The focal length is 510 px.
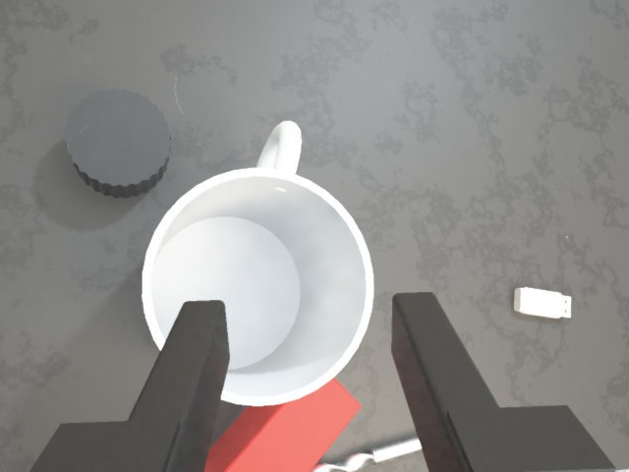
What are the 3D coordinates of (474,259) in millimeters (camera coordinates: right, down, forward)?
(105, 15, 341)

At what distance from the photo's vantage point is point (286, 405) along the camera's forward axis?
243mm

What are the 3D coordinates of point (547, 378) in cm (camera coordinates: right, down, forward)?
(15.5, 9.5, 34.6)

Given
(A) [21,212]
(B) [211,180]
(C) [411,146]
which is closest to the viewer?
(B) [211,180]

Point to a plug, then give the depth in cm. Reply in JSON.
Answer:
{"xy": [542, 303], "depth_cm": 34.4}

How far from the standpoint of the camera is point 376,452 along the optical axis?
0.961 ft

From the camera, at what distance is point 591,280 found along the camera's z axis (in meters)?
0.369

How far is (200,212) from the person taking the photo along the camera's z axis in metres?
0.254

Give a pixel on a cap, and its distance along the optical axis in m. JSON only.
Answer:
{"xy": [118, 143], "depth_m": 0.251}

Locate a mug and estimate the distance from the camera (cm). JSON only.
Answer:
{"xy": [265, 273], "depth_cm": 29.0}

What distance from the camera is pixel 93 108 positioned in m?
0.249

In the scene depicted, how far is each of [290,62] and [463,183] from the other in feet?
0.454

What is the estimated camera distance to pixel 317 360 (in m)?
0.219

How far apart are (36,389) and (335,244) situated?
0.164 m

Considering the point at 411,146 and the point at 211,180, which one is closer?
the point at 211,180

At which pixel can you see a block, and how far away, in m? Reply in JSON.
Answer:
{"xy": [284, 433], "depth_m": 0.241}

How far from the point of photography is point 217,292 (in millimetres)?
280

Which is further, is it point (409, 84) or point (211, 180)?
point (409, 84)

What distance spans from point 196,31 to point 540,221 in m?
0.260

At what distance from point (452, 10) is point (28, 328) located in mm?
334

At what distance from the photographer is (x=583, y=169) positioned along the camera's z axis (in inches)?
15.00
